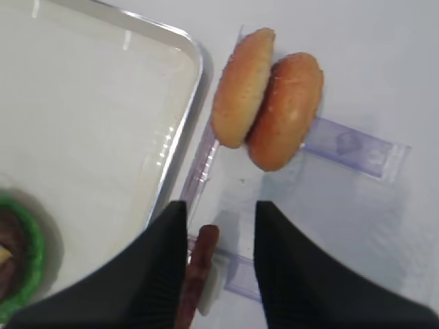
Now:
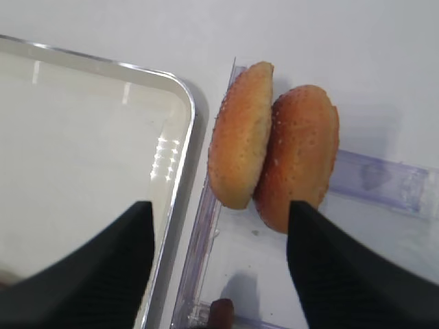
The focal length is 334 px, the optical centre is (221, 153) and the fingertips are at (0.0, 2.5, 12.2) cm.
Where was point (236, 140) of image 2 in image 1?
[239, 84]
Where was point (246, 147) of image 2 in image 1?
[247, 91]
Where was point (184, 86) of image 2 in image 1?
[196, 44]
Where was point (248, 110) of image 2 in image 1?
[252, 61]
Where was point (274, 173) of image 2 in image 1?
[267, 118]
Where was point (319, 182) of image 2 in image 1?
[303, 126]
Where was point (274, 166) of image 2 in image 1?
[268, 112]
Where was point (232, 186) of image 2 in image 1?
[232, 122]
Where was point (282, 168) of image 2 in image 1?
[274, 114]
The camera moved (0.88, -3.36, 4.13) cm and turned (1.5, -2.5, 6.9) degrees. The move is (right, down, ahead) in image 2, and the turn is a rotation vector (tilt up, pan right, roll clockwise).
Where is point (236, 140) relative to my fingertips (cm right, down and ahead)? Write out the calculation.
In image 1: (239, 84)
Lens distortion: small
Corrected for the turn = (239, 84) rotated by (-1.5, 2.5, -6.9) degrees = (246, 90)
Shift in y = 90 - 140 = -50 px
Pixels from centre = 90 - 153 = -63 px
Depth = (focal length * move down - pixels from centre * move ahead) / shift = (334 * (-3.36) - (-63) * 4.13) / (-50) = (-1122.24 - (-260.19)) / (-50) = -862.05 / (-50) = 17.2 cm
Right of the camera = (x - centre x) * depth / focal length = (236 - 221) * 17.2 / 334 = 0.8 cm
Down from the camera = (y - centre y) * depth / focal length = (140 - 153) * 17.2 / 334 = -0.7 cm
From the fingertips = (right, down, depth) - fingertips = (0.8, -0.7, 17.2) - (0.0, 2.5, 12.2) = (0.8, -3.2, 5.0) cm
Between the fingers? no
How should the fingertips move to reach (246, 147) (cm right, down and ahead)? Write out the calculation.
In image 1: (247, 91)
Lens distortion: small
Corrected for the turn = (247, 91) rotated by (-1.5, 2.5, -6.9) degrees = (254, 96)
Shift in y = 96 - 147 = -51 px
Pixels from centre = 96 - 153 = -57 px
Depth = (focal length * move down - pixels from centre * move ahead) / shift = (334 * (-3.36) - (-57) * 4.13) / (-51) = (-1122.24 - (-235.41)) / (-51) = -886.83 / (-51) = 17.4 cm
Right of the camera = (x - centre x) * depth / focal length = (246 - 221) * 17.4 / 334 = 1.3 cm
Down from the camera = (y - centre y) * depth / focal length = (147 - 153) * 17.4 / 334 = -0.3 cm
From the fingertips = (right, down, depth) - fingertips = (1.3, -0.3, 17.4) - (0.0, 2.5, 12.2) = (1.3, -2.8, 5.2) cm
Between the fingers? no
